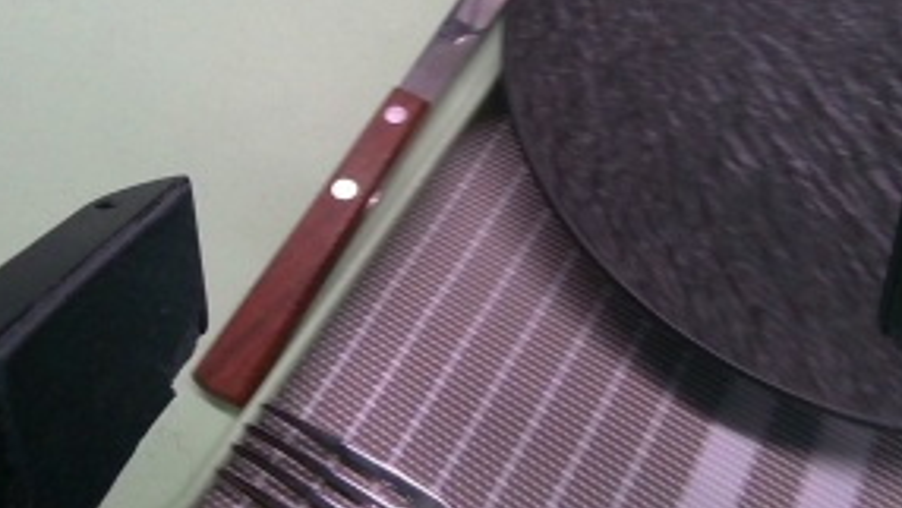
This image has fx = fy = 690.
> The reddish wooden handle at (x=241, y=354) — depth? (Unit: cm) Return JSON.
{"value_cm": 17.9}
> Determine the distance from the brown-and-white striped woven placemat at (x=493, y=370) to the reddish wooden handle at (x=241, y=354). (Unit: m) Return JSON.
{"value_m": 0.066}
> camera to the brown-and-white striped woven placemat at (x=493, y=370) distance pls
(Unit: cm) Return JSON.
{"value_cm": 17.8}
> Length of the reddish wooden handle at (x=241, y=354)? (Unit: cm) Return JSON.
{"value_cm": 10.1}
